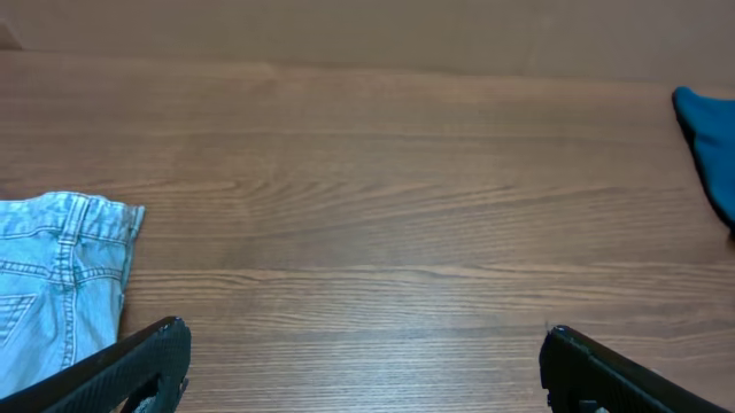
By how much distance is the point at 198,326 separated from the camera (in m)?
0.36

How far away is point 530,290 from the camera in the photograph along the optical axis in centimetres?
42.4

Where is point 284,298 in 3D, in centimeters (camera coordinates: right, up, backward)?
(-8.8, -9.5, -38.9)

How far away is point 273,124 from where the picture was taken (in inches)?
21.03

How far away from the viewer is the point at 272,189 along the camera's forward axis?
0.47m

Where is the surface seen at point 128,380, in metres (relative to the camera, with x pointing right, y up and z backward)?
(-0.047, -0.034, -0.072)

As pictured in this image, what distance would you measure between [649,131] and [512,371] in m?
0.50

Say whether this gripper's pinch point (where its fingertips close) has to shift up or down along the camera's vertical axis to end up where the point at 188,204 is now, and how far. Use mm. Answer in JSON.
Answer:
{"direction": "up", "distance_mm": 37}

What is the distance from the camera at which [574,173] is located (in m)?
0.54

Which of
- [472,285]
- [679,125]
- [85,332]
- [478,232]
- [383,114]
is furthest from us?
[679,125]

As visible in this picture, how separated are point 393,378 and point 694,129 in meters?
0.63

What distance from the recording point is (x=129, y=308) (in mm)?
367

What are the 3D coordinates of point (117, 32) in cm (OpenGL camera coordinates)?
(-37.9, 26.5, -55.8)

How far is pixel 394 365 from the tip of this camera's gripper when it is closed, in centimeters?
29.4

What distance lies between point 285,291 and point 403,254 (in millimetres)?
139

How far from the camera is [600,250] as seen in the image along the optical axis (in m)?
0.47

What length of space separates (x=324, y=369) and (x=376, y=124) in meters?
0.35

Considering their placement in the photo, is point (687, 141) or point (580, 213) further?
point (687, 141)

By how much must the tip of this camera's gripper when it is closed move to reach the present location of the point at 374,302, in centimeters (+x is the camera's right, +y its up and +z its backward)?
(0.8, -6.7, -30.2)

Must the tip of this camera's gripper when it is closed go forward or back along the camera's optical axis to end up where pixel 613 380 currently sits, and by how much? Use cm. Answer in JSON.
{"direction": "back", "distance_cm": 2.6}

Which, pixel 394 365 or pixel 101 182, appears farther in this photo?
pixel 101 182

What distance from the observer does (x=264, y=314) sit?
37.8 cm

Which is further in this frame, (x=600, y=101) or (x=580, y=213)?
(x=600, y=101)

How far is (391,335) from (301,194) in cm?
20.2

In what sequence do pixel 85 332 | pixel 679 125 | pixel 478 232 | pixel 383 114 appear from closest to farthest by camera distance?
pixel 85 332, pixel 478 232, pixel 383 114, pixel 679 125

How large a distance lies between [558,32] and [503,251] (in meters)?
0.41

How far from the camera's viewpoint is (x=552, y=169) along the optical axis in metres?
0.54
